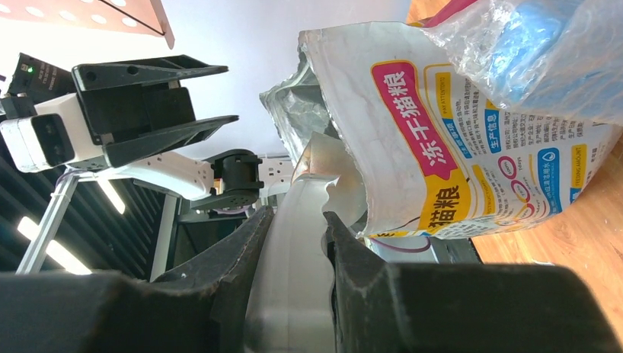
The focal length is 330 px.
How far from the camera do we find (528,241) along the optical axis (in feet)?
1.343

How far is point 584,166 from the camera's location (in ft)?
0.779

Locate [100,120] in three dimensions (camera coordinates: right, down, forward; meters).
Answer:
(-0.189, -0.050, 0.290)

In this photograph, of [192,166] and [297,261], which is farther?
[192,166]

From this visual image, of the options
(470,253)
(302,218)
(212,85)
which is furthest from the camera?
(212,85)

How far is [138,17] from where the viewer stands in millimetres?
459

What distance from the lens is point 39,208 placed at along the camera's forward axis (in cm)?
236.4

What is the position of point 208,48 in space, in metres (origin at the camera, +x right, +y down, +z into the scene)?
(-0.234, -0.290, 0.735)

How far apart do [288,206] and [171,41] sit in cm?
47.7

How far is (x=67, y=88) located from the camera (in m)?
0.328

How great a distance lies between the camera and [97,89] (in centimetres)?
28.3

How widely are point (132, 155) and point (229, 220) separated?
484.7 cm

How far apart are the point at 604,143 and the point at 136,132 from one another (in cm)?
38.5

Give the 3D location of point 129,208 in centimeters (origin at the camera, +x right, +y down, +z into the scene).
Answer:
(-210.3, 37.0, 376.4)

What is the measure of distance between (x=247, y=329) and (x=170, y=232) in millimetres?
4568

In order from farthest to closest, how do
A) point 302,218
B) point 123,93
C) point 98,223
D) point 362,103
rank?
point 98,223
point 123,93
point 362,103
point 302,218

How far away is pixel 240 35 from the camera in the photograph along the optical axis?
724mm

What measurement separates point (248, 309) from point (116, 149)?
0.262m

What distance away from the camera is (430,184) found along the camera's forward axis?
200 millimetres

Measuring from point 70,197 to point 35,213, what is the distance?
1.879 meters

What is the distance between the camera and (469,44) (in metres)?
0.151

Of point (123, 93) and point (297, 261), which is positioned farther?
point (123, 93)
